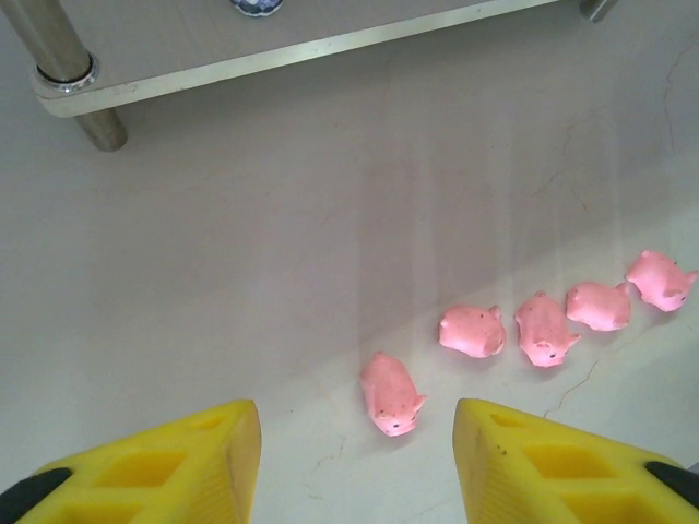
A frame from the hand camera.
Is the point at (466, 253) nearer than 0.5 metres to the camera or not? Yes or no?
yes

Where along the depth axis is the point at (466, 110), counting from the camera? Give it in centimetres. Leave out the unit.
35.6

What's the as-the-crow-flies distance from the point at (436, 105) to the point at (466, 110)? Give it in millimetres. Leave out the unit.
27

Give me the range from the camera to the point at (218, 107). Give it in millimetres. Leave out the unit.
316

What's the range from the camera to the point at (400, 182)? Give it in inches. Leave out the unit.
12.7

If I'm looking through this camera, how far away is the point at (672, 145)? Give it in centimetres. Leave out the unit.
38.5

